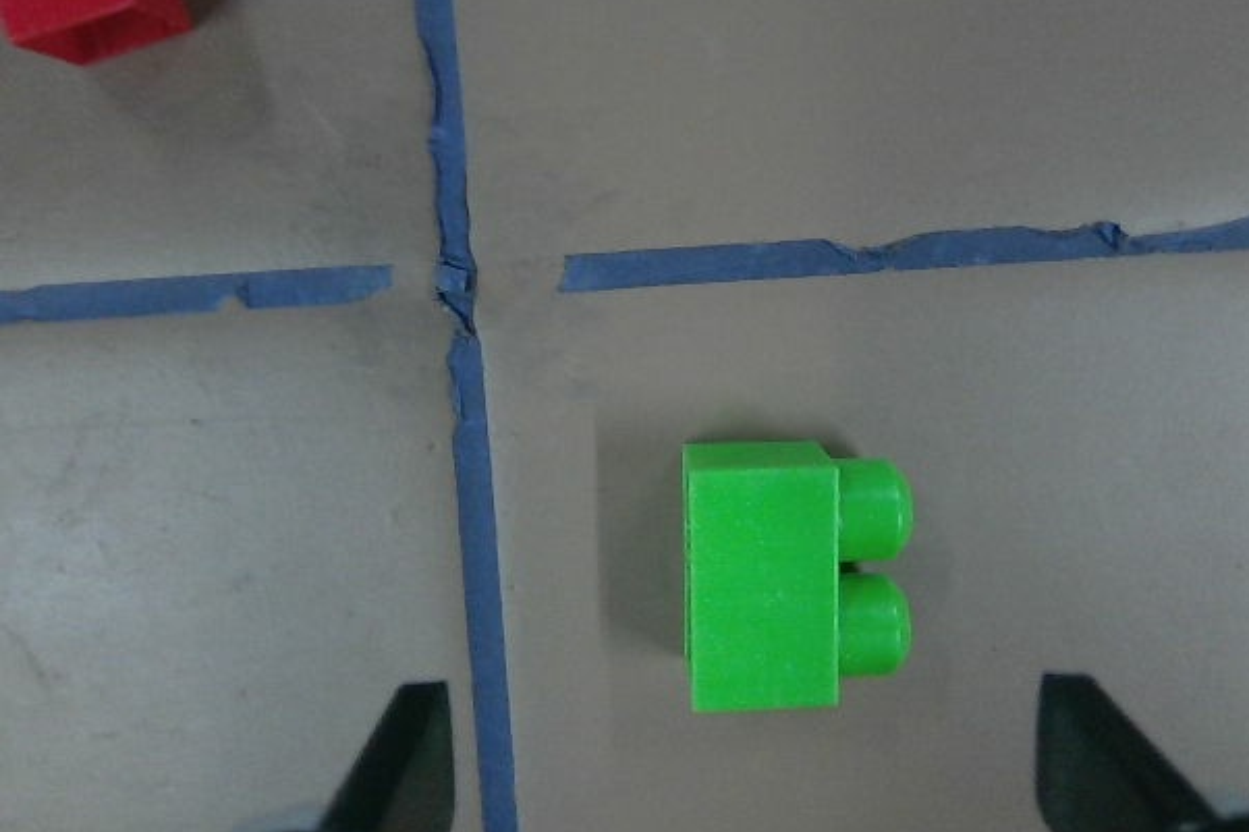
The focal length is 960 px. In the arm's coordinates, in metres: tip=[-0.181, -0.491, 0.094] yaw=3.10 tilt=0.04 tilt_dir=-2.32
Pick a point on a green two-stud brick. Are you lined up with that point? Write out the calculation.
Green two-stud brick: pixel (768, 573)
Spot straight below the gripper: (709, 560)
Gap right in the image ≈ 0.014 m
Gap up in the image ≈ -0.003 m
Image right, in the arm's axes = (cos(yaw), sin(yaw)) = (cos(3.10), sin(3.10)) = (-0.999, 0.042)
Image up, in the arm's axes = (-sin(yaw), cos(yaw)) = (-0.042, -0.999)
Move = gap right × image right + gap up × image up = 0.014 × (-0.999, 0.042) + (-0.003) × (-0.042, -0.999) = (-0.014, 0.004) m
Goal = tip + move = (-0.181, -0.491) + (-0.014, 0.004) = (-0.195, -0.487) m
Length of the move = √((-0.014)² + 0.004²) = 0.015 m
Lined up (within 0.02 m)? 0.015 < 0.02, so yes
